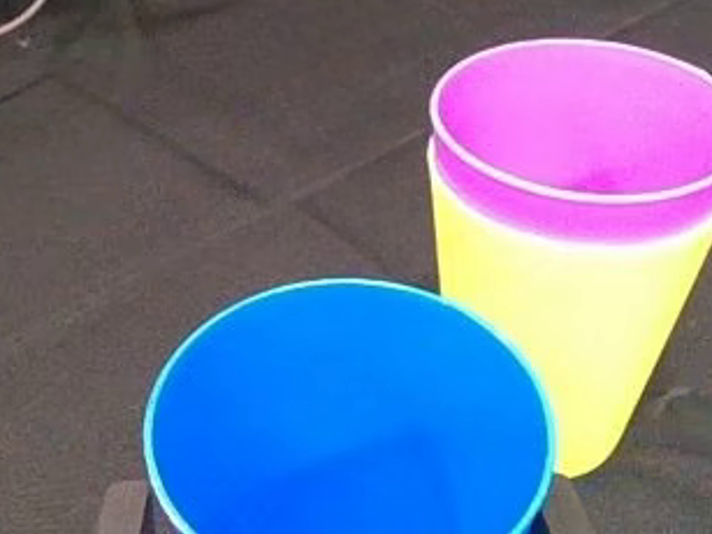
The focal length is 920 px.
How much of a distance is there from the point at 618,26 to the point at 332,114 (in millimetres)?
152

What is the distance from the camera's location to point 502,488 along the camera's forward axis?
169 millimetres

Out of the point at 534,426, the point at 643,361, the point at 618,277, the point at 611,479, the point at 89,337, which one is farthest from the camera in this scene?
the point at 89,337

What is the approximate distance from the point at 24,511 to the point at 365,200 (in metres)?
0.158

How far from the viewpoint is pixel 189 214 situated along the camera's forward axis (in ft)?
1.051

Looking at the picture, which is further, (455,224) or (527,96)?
(527,96)

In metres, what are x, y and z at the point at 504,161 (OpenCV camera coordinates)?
(0.037, -0.027, 0.231)

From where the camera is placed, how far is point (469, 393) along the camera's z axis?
17.3 centimetres

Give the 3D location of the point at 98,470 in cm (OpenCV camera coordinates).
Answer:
(-6.7, 5.3, 23.7)

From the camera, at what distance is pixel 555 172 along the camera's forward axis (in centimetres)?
23.5

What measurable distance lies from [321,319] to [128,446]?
94 millimetres

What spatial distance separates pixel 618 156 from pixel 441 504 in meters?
0.096

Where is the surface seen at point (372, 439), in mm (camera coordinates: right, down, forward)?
(3, 35, 187)

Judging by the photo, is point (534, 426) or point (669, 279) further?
point (669, 279)

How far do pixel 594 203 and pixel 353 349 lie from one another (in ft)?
0.173

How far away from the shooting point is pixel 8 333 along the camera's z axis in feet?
0.904

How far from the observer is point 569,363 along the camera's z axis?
20.0 centimetres

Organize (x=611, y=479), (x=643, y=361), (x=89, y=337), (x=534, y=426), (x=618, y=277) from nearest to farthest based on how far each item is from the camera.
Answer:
(x=534, y=426)
(x=618, y=277)
(x=643, y=361)
(x=611, y=479)
(x=89, y=337)

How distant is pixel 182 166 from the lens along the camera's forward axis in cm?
34.4

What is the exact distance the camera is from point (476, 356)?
168 mm

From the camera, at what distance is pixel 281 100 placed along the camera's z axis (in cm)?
38.0

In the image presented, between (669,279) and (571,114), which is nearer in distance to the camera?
(669,279)

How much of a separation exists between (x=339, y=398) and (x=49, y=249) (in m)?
0.163
